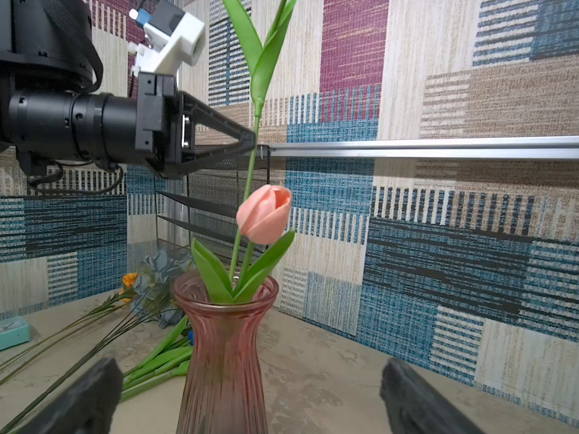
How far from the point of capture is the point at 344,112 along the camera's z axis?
62.9 cm

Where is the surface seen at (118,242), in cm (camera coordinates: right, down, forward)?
(-52.0, 7.2, 77.7)

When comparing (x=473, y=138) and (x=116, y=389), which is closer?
(x=116, y=389)

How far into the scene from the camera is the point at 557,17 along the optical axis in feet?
1.536

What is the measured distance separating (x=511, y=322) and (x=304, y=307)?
388 mm

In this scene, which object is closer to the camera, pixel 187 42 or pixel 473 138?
pixel 187 42

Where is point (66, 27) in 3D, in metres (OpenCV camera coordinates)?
(-0.181, -0.144, 0.202)

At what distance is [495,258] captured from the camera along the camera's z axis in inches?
21.07

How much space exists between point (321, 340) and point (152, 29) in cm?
57.6

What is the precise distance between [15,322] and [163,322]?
27.1 cm

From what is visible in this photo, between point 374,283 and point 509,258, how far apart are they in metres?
0.227

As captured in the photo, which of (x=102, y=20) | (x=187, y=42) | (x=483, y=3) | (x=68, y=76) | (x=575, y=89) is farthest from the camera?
(x=102, y=20)

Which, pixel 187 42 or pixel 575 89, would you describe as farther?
pixel 575 89

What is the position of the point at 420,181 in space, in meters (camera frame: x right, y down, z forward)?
(0.245, -0.064, 0.579)

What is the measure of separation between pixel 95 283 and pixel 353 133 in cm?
78.3

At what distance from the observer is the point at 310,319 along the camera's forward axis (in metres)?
0.708

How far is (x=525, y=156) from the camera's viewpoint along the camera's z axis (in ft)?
1.489

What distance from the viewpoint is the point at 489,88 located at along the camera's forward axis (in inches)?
20.22

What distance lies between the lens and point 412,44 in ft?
1.823

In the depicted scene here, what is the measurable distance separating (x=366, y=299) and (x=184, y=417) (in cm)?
47.4

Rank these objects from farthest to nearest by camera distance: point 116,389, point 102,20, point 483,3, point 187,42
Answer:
point 102,20 → point 483,3 → point 187,42 → point 116,389

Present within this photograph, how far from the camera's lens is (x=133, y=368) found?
0.432 m

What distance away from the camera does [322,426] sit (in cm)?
39.0
